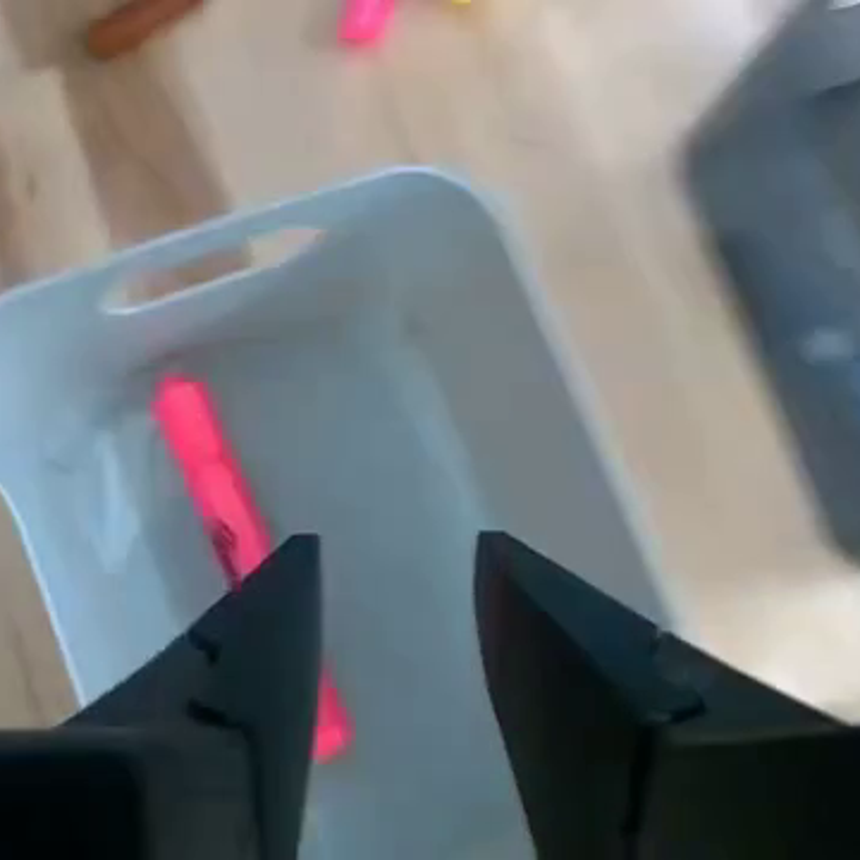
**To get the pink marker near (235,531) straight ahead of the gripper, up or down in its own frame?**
down

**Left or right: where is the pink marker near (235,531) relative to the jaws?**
left

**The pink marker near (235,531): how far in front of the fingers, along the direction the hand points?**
approximately 11.2 centimeters

